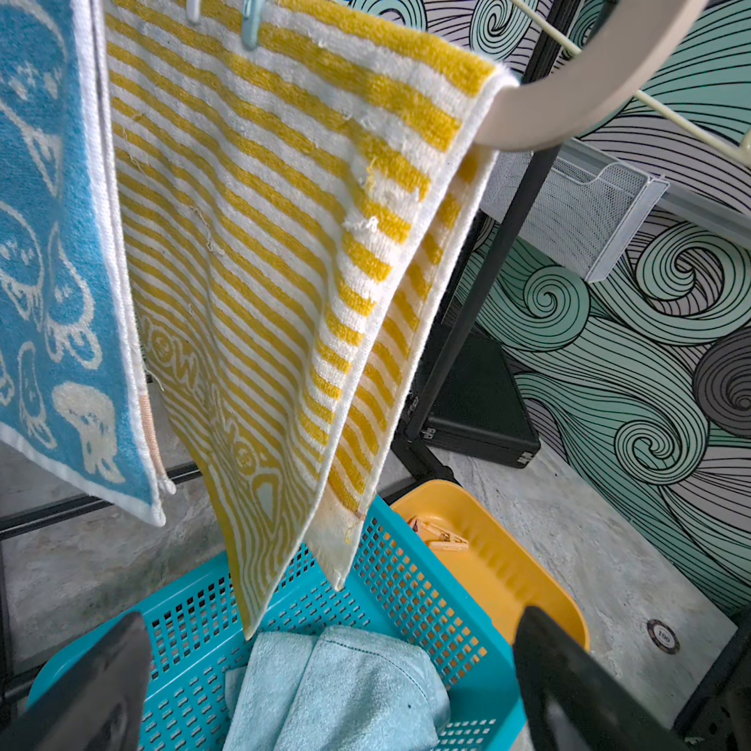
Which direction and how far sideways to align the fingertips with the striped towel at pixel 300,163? 1.4cm left
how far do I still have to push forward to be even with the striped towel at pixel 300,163 14.3cm
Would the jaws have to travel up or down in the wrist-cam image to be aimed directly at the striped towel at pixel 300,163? up
